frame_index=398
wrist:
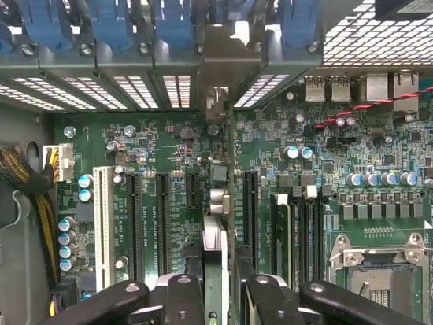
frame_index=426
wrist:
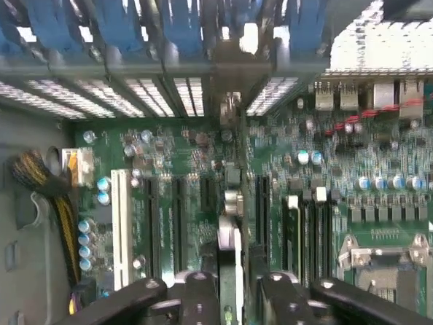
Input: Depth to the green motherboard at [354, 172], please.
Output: 216 mm
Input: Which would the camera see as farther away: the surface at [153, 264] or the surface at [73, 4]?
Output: the surface at [153, 264]
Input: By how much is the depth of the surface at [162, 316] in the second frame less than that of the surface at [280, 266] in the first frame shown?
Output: 129 mm
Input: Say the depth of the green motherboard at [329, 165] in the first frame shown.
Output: 228 mm
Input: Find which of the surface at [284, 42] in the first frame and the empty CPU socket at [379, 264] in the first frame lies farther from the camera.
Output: the empty CPU socket at [379, 264] in the first frame
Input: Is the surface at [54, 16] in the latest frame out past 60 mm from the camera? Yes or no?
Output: yes
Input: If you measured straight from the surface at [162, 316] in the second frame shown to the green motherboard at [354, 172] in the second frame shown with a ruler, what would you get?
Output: 179 mm
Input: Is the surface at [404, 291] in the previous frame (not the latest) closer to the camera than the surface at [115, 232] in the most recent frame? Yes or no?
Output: no
